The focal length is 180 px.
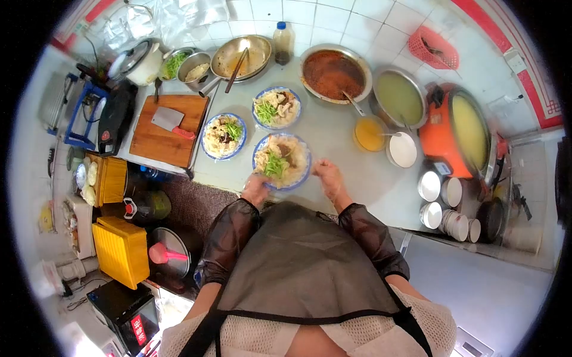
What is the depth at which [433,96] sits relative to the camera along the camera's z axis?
0.494 metres

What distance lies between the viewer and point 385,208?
69.8 centimetres

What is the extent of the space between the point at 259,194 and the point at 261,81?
493 millimetres

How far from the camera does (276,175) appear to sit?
0.525m

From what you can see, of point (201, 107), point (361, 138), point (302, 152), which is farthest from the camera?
point (361, 138)

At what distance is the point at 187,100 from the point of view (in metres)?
0.616

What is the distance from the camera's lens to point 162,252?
3.225 ft

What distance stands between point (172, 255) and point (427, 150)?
1.585m

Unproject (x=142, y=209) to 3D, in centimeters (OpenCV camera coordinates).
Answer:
(-114.4, 20.8, 105.4)

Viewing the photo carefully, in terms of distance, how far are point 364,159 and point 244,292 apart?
0.657 meters

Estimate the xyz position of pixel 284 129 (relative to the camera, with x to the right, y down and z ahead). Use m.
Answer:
(-0.023, -0.188, 0.630)

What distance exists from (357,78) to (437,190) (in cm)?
56.3

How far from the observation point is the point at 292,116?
596mm

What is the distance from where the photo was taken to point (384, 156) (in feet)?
2.250

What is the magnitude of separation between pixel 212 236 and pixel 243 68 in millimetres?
655

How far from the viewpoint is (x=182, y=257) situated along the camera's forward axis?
101.9 centimetres

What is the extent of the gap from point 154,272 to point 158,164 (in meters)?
0.970

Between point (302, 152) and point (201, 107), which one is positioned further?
point (201, 107)

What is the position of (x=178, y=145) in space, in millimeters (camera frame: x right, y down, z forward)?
(-432, -142, 597)

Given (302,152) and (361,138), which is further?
(361,138)

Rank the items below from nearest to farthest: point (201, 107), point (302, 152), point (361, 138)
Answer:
point (302, 152) < point (201, 107) < point (361, 138)

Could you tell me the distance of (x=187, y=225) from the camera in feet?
4.416
